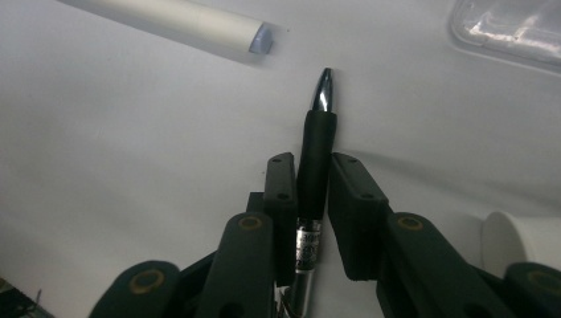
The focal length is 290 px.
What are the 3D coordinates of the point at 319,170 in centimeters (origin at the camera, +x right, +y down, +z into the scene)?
(1.2, 0.3, 8.9)

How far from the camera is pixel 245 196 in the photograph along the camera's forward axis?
0.392ft

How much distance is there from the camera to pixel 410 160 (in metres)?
0.102

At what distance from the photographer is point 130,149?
0.445 ft

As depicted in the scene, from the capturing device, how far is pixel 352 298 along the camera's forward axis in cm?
10.8

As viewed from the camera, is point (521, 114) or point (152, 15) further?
point (152, 15)

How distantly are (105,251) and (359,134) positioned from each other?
0.431ft

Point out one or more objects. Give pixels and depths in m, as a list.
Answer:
- small white cylinder [523, 239]: 0.075 m
- black pen [316, 142]: 0.090 m

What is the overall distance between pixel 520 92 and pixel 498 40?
1.9 centimetres

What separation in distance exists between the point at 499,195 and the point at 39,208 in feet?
0.687

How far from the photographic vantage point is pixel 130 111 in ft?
0.445

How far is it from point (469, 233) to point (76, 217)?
0.175m

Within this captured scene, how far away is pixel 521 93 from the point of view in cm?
9.2

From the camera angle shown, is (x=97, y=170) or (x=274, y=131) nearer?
(x=274, y=131)

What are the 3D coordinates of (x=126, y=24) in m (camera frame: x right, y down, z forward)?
(-0.074, -0.065, 0.137)

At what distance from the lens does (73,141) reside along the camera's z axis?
145mm

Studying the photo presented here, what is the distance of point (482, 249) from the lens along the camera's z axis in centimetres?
9.5

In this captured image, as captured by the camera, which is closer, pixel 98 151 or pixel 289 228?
pixel 289 228
